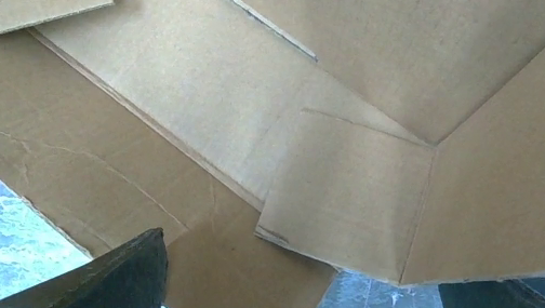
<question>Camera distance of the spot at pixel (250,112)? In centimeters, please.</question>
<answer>roughly 19.3 centimeters</answer>
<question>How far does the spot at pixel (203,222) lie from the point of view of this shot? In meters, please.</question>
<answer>roughly 0.172 meters</answer>
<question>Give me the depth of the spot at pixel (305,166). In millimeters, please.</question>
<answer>roughly 181 millimeters</answer>
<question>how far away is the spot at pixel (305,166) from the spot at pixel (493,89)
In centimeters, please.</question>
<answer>roughly 7.3 centimeters</answer>
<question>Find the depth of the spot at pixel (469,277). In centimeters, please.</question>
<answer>roughly 10.1 centimeters</answer>
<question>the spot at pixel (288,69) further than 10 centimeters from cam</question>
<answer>yes</answer>
